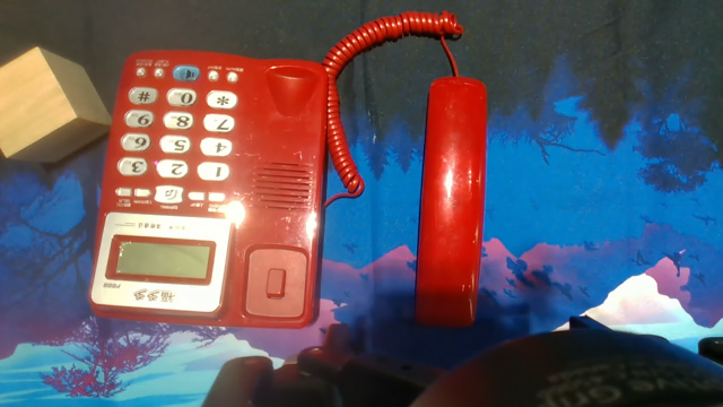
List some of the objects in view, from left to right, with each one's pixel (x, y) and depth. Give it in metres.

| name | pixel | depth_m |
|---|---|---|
| wooden block | [51, 107] | 0.369 |
| red telephone | [211, 197] | 0.378 |
| red telephone handset | [450, 245] | 0.395 |

